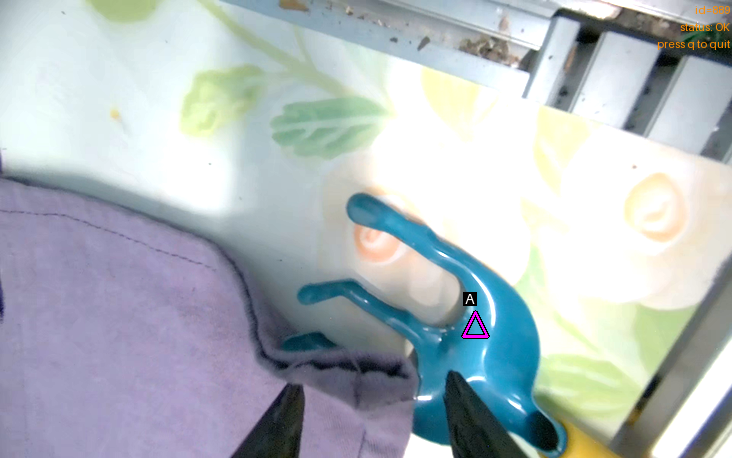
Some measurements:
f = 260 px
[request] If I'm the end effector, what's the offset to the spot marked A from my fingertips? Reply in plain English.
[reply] 1.7 inches to the right, 0.5 inches up and 0.6 inches forward in the gripper frame.
